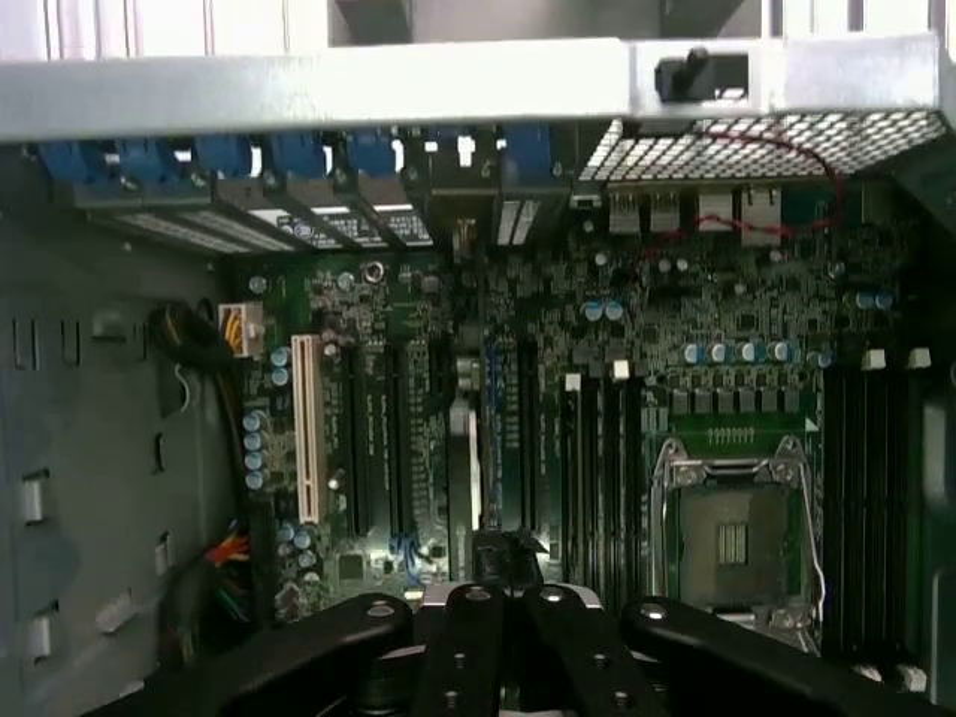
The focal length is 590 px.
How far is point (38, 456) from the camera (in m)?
0.162
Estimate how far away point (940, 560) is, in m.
0.268
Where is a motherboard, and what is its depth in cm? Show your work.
Location: (608, 389)
Endpoints: (246, 430), (867, 417)
Apparent span = √((867 − 246)² + (430 − 417)²) = 621 px
Actual span ≈ 29.0 cm
Depth = focal length × actual span / apparent span = 590 × 29.0 / 621 = 27.6 cm
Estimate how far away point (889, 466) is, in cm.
27.4
